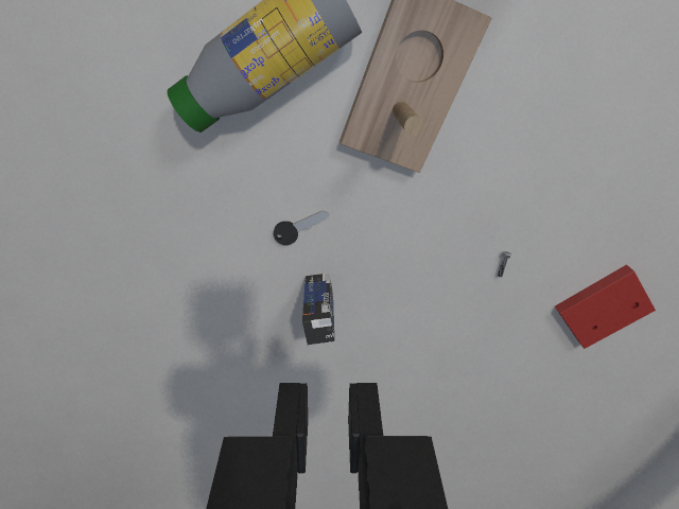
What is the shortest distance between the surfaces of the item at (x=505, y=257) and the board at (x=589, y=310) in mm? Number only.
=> 60
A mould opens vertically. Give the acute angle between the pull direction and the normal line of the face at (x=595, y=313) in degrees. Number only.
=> 0
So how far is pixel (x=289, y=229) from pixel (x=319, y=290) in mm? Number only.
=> 50
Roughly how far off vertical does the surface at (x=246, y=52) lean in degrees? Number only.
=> 76
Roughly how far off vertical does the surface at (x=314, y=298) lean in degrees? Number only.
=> 0
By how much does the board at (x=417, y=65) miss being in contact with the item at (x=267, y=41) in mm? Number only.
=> 13
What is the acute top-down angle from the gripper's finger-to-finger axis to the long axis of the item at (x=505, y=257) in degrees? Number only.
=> 86
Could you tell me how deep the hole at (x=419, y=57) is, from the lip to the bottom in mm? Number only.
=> 6
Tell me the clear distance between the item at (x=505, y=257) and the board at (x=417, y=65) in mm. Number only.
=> 97
